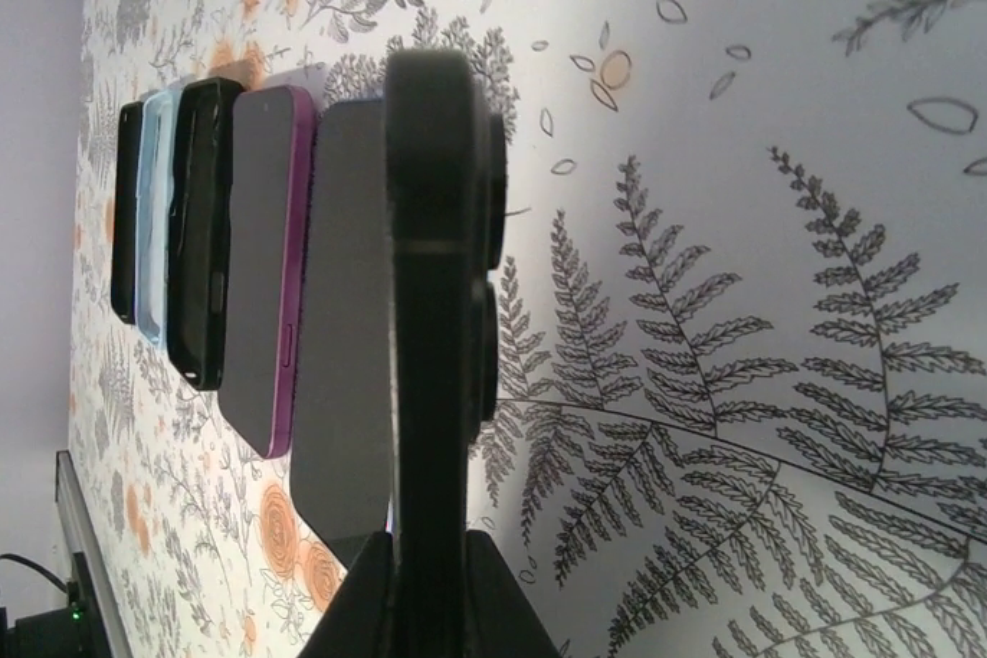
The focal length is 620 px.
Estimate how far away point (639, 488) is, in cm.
12.3
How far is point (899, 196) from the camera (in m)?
0.088
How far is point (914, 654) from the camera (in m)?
0.088
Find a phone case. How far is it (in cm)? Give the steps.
Location: (133, 111)
Edges: (121, 320), (130, 102)
Apparent size = sqrt((130 - 121)^2 + (320 - 102)^2) = 218 px
Physical size ≈ 15.3 cm
Distance = focal length * physical size / apparent size = 620 * 15.3 / 218 = 43.5 cm
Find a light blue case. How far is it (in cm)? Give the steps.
Location: (154, 161)
Edges: (145, 338), (161, 91)
Apparent size = sqrt((161 - 145)^2 + (338 - 91)^2) = 248 px
Physical size ≈ 15.2 cm
Distance = focal length * physical size / apparent size = 620 * 15.2 / 248 = 38.0 cm
